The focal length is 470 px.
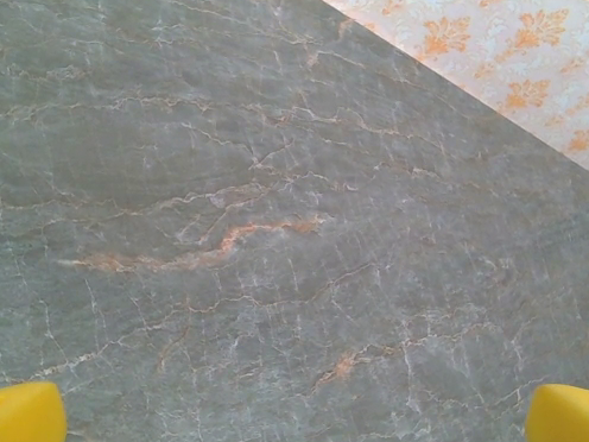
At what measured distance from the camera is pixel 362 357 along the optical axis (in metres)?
0.321

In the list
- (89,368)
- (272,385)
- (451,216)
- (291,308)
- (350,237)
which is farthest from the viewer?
(451,216)

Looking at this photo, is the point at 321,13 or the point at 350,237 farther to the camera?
the point at 321,13

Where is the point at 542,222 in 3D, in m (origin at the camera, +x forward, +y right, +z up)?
(0.547, 0.290, -0.002)

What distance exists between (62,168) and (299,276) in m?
0.159

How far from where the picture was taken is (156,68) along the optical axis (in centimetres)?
31.2

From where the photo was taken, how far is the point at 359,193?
0.381 m

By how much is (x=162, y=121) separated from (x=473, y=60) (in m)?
0.378

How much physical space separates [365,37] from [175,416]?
395 mm

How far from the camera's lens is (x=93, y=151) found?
0.264m

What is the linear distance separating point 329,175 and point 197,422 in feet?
0.676

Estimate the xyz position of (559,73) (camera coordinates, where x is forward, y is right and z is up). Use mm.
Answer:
(535, 302, 168)

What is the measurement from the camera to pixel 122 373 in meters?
0.230

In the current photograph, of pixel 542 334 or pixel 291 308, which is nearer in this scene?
pixel 291 308

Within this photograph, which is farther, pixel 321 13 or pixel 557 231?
pixel 557 231

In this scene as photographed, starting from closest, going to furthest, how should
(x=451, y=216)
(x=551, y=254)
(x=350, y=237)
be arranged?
(x=350, y=237)
(x=451, y=216)
(x=551, y=254)

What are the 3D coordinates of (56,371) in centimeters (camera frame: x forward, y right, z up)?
(21.4, -11.1, -7.0)

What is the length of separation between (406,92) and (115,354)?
1.244ft

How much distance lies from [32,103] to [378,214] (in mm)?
257

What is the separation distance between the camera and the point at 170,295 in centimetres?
25.9

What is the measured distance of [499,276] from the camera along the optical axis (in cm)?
45.5

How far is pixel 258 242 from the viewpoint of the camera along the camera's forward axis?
12.07 inches

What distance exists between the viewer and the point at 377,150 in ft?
1.365
